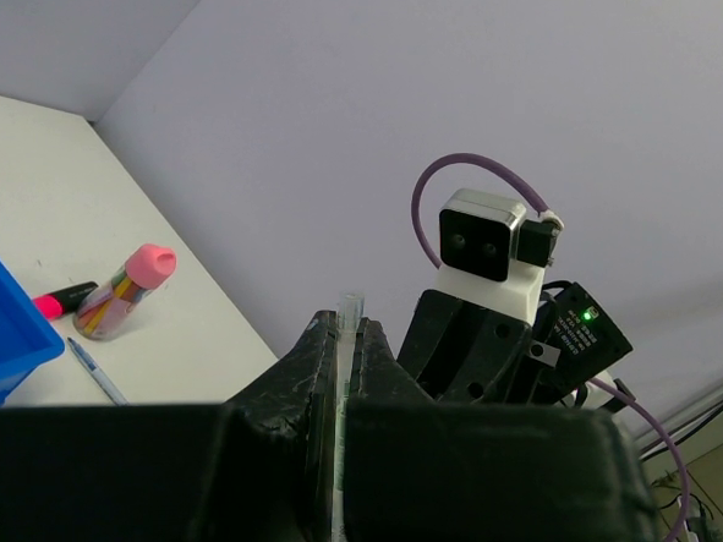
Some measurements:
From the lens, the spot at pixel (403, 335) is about eighty centimetres away.
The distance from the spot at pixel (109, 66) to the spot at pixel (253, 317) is forty-eight centimetres.
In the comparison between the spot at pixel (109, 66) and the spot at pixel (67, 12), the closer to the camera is the spot at pixel (67, 12).
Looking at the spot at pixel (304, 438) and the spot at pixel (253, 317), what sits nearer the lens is the spot at pixel (304, 438).
